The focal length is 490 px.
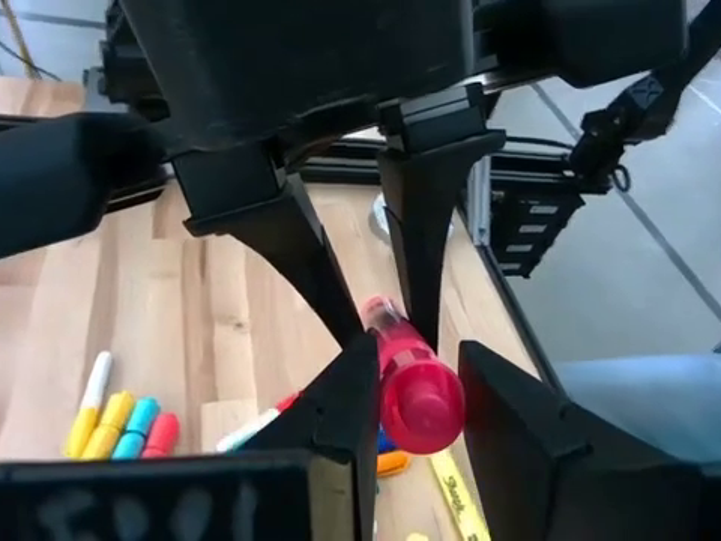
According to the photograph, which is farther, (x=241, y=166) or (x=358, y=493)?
(x=241, y=166)

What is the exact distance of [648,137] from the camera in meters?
0.65

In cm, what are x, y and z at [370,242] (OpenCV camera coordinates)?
(1.2, -3.2, 55.4)

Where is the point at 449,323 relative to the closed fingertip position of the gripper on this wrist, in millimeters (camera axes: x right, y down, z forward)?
(78, 35, 392)

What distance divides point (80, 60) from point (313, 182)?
201.6 cm

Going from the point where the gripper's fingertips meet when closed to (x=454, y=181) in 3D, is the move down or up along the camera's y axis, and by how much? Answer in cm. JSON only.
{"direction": "up", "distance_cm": 4.5}

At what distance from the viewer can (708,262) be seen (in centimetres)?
214.4

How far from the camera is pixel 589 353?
1.62 m

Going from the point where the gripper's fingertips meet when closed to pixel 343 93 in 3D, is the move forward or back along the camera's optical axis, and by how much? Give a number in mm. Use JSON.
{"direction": "back", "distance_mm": 38}

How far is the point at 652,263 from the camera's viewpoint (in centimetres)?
204.4

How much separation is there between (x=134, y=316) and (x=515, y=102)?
105.27 inches

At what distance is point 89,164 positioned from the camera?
114mm

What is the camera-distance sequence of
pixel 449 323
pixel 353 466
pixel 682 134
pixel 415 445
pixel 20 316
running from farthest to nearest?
1. pixel 682 134
2. pixel 449 323
3. pixel 20 316
4. pixel 415 445
5. pixel 353 466

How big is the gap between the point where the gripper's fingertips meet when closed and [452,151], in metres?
0.06

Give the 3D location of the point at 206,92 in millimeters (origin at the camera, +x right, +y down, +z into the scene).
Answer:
(-21, -24, 68)

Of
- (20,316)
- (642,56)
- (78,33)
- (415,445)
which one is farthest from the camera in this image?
(78,33)

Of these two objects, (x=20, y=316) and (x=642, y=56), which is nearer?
(x=642, y=56)

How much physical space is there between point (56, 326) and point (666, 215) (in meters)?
2.63

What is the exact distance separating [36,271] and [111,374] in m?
0.13

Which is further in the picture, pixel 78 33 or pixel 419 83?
pixel 78 33

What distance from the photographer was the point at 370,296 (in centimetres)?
50.1

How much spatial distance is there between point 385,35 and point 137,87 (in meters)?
0.46

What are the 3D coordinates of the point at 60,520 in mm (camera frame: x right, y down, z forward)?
(-23, 19, 38)

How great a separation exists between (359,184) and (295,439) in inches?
22.48

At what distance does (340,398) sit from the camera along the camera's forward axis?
0.249 feet

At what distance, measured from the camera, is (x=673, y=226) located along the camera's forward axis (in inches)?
89.91

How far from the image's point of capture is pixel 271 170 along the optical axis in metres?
0.12
